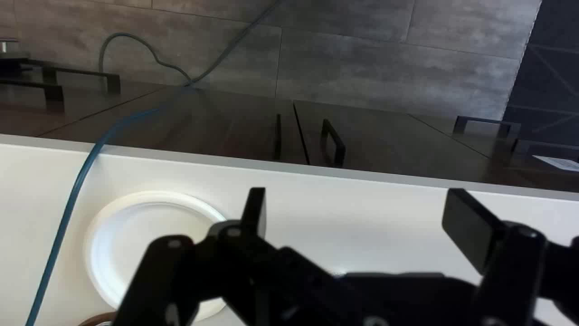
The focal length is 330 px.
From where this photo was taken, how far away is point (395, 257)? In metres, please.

0.513

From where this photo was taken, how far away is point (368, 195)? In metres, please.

0.476

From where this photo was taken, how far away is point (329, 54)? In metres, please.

1.256

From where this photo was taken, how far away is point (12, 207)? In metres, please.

0.464

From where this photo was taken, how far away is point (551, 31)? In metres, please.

1.253

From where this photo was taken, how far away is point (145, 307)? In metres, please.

0.082

